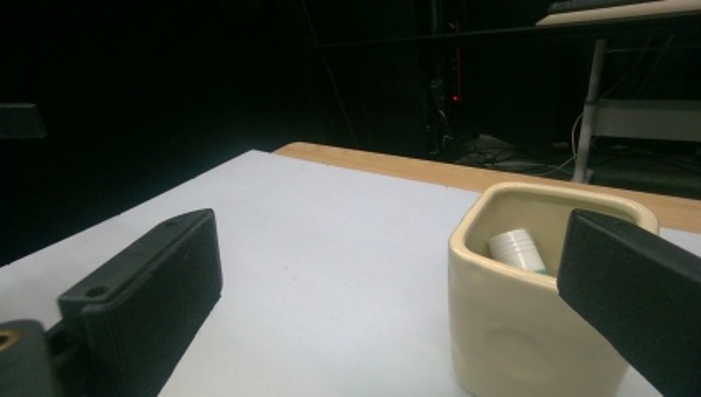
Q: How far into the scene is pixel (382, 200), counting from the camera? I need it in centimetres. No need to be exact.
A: ~43 cm
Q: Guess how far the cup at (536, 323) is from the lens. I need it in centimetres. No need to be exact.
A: ~15 cm
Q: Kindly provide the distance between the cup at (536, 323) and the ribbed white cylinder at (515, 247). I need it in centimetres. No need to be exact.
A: ~6 cm
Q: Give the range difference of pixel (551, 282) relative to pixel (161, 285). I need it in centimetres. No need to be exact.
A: ~8 cm
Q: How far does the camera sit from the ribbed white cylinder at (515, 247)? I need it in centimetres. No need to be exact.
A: ~21 cm
